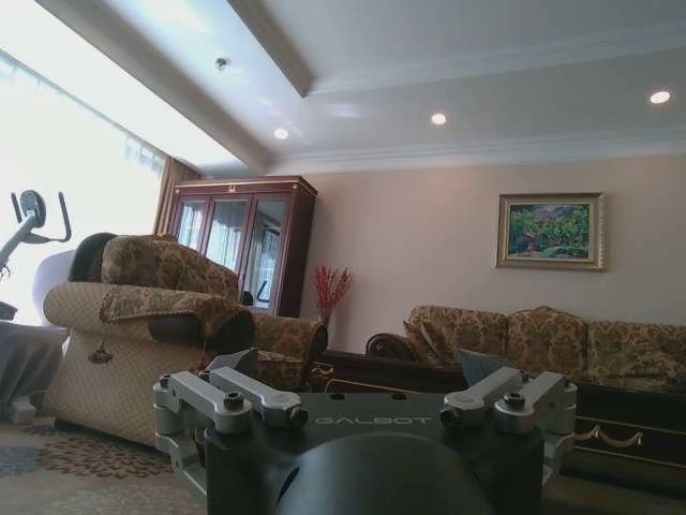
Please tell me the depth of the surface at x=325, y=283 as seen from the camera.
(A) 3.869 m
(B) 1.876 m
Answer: (A) 3.869 m
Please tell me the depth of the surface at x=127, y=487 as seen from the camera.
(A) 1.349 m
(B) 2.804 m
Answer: (A) 1.349 m
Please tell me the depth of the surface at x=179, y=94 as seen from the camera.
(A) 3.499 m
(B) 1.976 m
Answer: (A) 3.499 m
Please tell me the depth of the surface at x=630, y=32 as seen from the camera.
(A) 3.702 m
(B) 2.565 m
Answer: (B) 2.565 m
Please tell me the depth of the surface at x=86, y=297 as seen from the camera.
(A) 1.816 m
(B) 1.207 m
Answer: (A) 1.816 m
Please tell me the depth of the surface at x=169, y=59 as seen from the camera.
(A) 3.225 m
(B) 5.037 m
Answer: (A) 3.225 m
